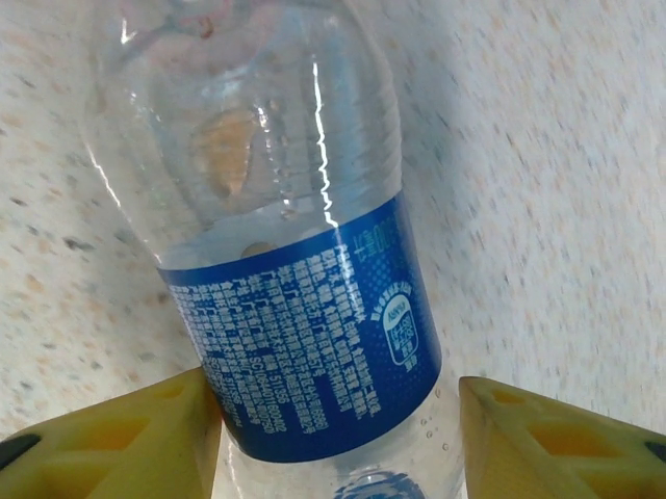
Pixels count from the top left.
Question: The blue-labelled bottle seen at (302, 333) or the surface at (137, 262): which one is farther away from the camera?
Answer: surface at (137, 262)

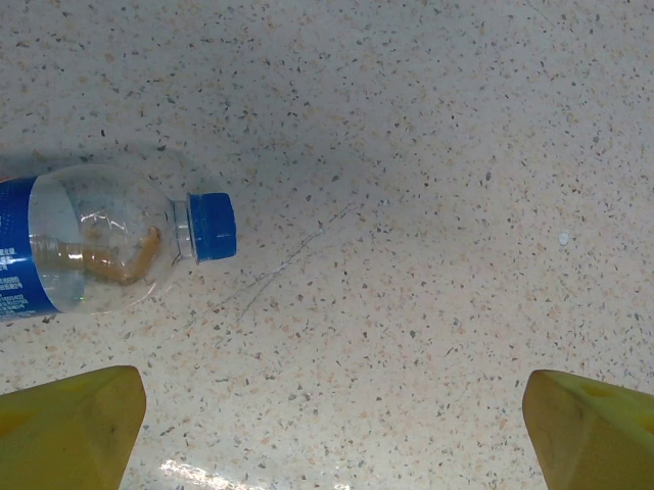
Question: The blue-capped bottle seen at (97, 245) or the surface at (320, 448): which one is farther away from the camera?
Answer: surface at (320, 448)

